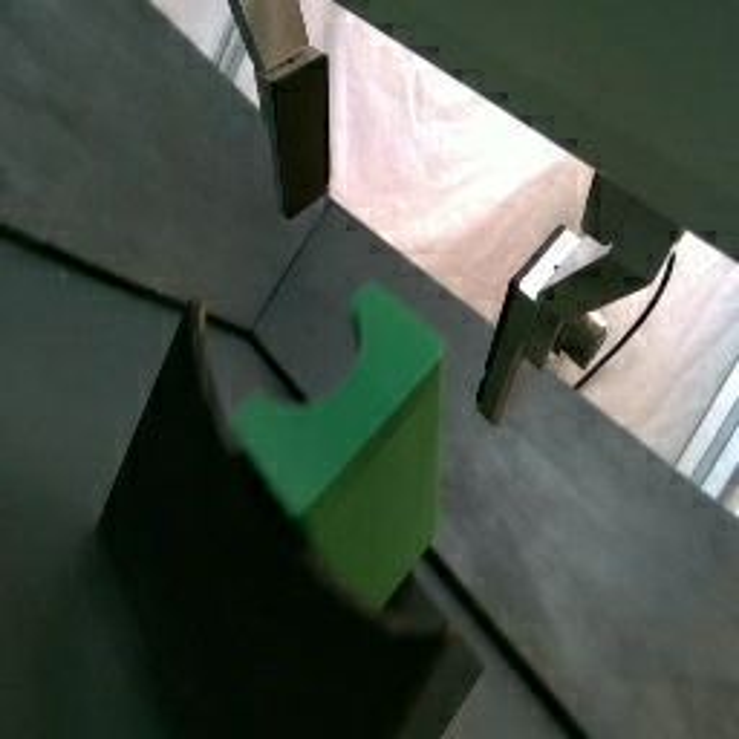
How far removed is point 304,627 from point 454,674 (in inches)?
3.91

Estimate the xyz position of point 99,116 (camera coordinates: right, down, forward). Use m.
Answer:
(-0.205, -0.150, 0.350)

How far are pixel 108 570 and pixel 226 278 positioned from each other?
12.42 inches

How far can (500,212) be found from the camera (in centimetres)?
57.4

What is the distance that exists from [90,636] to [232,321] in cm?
32.7

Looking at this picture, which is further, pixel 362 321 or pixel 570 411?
pixel 570 411

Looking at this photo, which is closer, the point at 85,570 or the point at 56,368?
the point at 85,570

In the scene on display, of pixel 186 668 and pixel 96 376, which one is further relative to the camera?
pixel 96 376

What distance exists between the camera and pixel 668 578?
321 mm

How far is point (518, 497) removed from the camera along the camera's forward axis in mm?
357

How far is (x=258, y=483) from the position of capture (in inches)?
5.08

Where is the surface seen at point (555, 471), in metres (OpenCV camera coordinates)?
(0.161, 0.061, 0.371)

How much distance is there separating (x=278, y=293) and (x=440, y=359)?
38.6cm

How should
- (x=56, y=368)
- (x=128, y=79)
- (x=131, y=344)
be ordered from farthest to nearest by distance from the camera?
(x=128, y=79)
(x=131, y=344)
(x=56, y=368)

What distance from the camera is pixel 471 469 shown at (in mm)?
372

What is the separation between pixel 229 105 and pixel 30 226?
23.4 cm

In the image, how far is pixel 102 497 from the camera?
182 mm

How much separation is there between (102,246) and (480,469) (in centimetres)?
32.5

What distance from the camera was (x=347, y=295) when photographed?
0.497 metres

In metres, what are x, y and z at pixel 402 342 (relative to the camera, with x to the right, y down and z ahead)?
(0.013, -0.007, 0.140)

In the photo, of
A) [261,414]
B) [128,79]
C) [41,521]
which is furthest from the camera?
[128,79]

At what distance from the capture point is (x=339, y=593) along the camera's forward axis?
0.367 feet

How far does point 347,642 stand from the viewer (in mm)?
109
